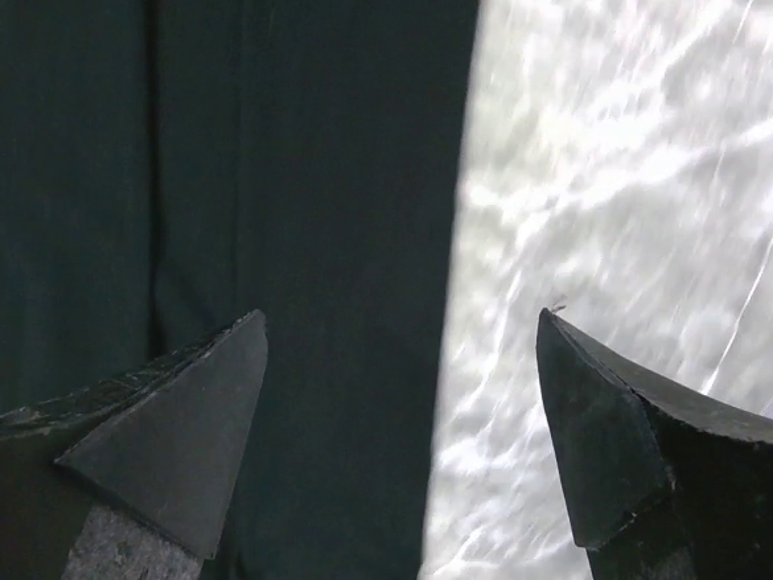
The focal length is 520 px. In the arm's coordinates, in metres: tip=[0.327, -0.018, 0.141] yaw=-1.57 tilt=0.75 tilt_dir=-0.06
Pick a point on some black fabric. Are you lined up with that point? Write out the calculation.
Black fabric: at (223, 127)
Spot straight below the gripper: (395, 266)
Error right in the image ≈ -0.085 m
Error up in the image ≈ 0.069 m
Image right, in the arm's axes = (cos(yaw), sin(yaw)) = (cos(-1.57), sin(-1.57)) = (0.001, -1.000)
Image up, in the arm's axes = (-sin(yaw), cos(yaw)) = (1.000, 0.001)
Move = error right × image right + error up × image up = -0.085 × (0.001, -1.000) + 0.069 × (1.000, 0.001) = (0.069, 0.085) m
Target = tip + move = (0.327, -0.018) + (0.069, 0.085) = (0.396, 0.067) m
Length of the move = √(0.069² + 0.085²) = 0.109 m
Lined up (within 0.02 m)? 0.109 ≥ 0.02, so no
